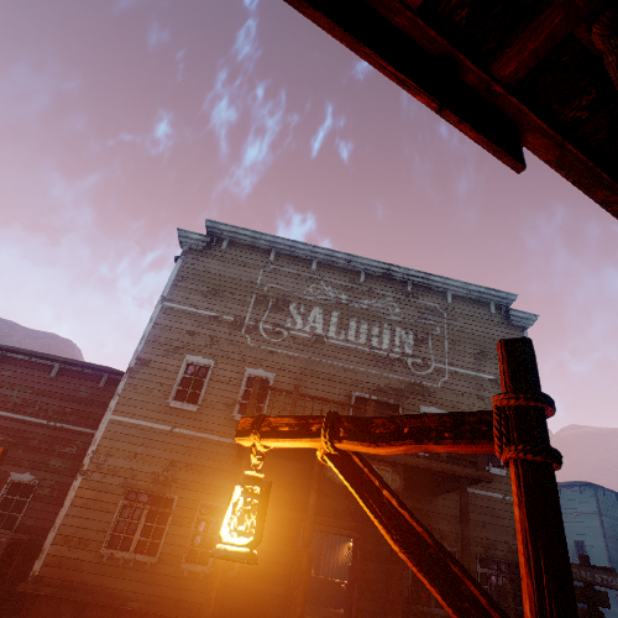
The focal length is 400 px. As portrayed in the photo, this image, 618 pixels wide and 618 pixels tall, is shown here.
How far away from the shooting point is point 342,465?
2.08m

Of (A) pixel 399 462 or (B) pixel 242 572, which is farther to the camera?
(B) pixel 242 572

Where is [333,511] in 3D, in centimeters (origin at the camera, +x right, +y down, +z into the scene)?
(71, 577, 1154)

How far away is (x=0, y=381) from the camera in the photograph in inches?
581

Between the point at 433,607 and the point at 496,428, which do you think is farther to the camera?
the point at 433,607

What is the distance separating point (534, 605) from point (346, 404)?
8.70 m

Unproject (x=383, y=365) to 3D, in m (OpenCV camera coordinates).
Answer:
(2.69, 2.00, 14.09)

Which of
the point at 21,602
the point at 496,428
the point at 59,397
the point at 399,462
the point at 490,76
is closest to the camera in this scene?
the point at 496,428

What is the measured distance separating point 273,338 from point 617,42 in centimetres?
1286

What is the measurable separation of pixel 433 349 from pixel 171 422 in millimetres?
9331

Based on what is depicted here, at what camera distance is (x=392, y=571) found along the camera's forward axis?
857 centimetres

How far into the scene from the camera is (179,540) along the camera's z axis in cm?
1068

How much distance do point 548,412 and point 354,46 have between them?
175 cm

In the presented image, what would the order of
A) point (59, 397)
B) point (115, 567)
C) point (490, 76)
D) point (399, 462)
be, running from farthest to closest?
1. point (59, 397)
2. point (115, 567)
3. point (399, 462)
4. point (490, 76)

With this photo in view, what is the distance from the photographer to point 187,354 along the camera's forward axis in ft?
43.4

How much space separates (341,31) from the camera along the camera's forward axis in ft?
5.14

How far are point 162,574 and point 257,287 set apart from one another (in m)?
8.91

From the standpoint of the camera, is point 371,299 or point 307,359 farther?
point 371,299

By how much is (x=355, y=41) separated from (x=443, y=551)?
2142 millimetres

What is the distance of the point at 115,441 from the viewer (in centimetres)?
1163

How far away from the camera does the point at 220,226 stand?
15728mm

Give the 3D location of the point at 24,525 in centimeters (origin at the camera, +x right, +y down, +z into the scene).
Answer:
(-871, 664, 1279)

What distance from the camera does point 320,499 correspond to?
38.1 feet
